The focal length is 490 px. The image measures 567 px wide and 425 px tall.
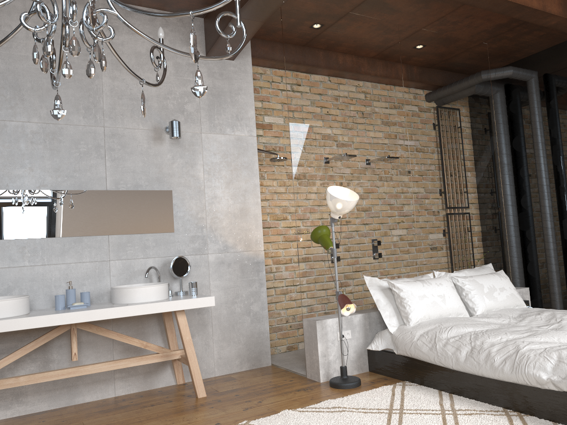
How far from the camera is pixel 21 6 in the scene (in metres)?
3.93

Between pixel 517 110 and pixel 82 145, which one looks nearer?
pixel 82 145

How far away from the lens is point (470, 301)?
14.5ft

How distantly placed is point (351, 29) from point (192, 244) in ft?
8.48

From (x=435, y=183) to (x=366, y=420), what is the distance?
2.87m

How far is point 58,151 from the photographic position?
3959 mm

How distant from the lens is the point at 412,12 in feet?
16.1

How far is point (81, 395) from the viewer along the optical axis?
3.86 m

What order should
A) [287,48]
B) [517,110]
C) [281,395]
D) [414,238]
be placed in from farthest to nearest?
[517,110] → [414,238] → [287,48] → [281,395]

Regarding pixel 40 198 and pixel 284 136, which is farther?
pixel 284 136

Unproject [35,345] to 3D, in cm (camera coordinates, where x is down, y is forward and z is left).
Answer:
(95, 350, 177)

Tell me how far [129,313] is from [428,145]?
3411 mm

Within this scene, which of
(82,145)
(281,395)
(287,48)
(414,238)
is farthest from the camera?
(414,238)

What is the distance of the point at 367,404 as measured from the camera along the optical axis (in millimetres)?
3319

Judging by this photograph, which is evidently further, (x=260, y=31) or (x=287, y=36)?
(x=260, y=31)

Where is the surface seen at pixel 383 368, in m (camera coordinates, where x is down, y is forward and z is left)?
(1.29, 4.06, -0.83)

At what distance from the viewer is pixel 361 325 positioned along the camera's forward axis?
4.24m

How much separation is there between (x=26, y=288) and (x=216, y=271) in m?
1.55

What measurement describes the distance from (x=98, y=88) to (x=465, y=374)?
363 cm

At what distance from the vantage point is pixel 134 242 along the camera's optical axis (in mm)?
4184

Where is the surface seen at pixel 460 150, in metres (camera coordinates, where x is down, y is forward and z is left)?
(-0.69, 5.40, -1.95)

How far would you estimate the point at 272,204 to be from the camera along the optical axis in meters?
5.36

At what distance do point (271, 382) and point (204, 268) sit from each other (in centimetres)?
116
